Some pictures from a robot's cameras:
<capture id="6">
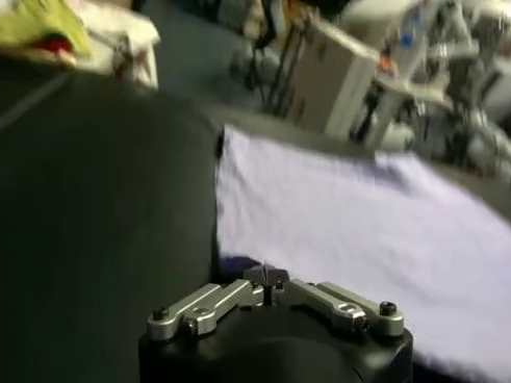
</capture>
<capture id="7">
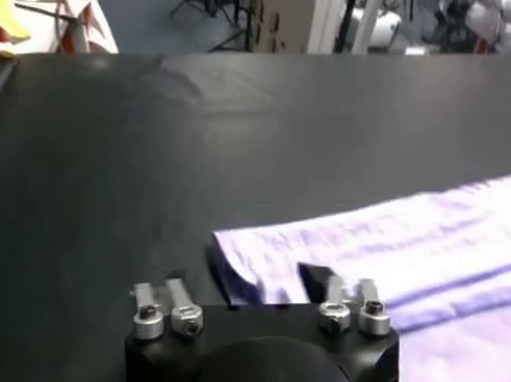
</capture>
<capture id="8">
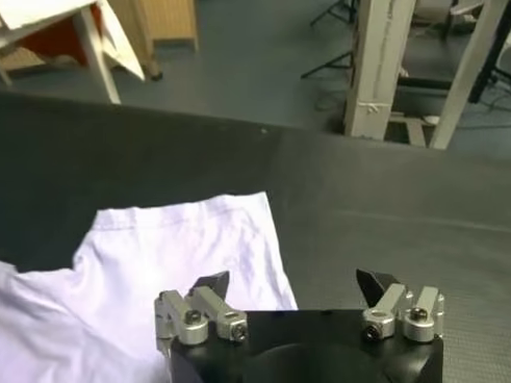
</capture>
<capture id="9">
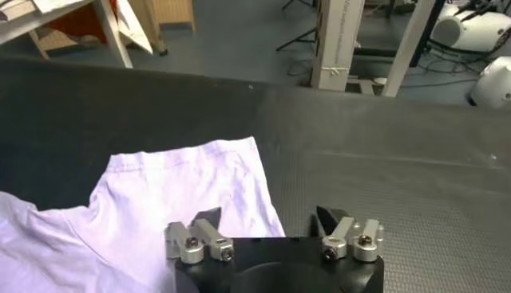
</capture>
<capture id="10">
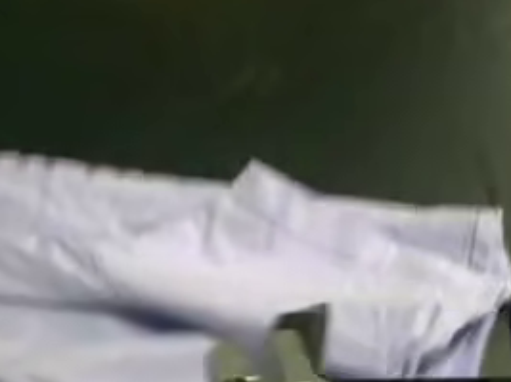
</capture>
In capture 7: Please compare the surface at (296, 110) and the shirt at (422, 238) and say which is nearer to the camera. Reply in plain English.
The closer one is the shirt at (422, 238).
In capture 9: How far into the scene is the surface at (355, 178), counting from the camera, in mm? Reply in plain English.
253 mm or so.
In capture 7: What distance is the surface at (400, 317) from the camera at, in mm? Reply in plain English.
259 mm from the camera.
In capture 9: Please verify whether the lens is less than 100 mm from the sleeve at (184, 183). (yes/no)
No
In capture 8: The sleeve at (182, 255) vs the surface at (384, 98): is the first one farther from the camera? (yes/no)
No
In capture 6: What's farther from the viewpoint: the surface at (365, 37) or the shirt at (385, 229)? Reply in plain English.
Probably the surface at (365, 37).
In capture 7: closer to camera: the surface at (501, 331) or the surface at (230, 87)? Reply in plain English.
The surface at (501, 331) is in front.
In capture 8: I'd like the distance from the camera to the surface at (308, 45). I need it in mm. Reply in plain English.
2566 mm.
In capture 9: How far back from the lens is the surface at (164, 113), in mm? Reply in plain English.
It's roughly 328 mm from the lens.
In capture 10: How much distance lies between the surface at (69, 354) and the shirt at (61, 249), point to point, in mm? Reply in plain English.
59 mm or so.
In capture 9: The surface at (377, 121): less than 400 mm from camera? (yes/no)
Yes
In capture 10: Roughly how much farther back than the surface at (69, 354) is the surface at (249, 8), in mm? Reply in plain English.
Looks like 215 mm.
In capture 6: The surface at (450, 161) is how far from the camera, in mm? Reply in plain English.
Maybe 2373 mm.
